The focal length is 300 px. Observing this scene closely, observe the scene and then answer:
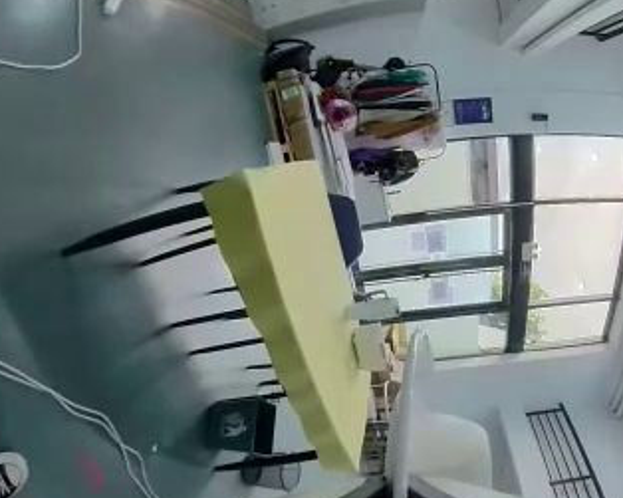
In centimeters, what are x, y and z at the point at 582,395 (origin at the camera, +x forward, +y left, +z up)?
(373.2, -508.8, -254.8)

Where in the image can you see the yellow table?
(274,286)

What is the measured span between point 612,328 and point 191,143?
6.362 meters

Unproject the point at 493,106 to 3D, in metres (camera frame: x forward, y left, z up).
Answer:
(3.166, -2.013, 1.827)

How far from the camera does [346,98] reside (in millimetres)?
2884

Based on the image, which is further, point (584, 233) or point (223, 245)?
point (584, 233)

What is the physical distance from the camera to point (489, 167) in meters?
3.629

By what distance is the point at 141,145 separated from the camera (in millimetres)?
1369

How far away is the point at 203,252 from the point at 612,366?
21.150ft

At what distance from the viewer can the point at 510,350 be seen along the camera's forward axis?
4250 mm

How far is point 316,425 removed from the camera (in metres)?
0.912

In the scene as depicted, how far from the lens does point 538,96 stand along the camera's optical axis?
295.9 cm

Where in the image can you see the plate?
(397, 421)

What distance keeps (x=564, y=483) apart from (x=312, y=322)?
209.68 inches

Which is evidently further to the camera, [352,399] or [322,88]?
[322,88]

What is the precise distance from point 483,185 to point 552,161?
40.69 inches

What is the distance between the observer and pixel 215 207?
759 millimetres

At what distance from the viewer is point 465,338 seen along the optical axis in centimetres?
446.9

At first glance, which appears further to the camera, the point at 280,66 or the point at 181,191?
the point at 280,66
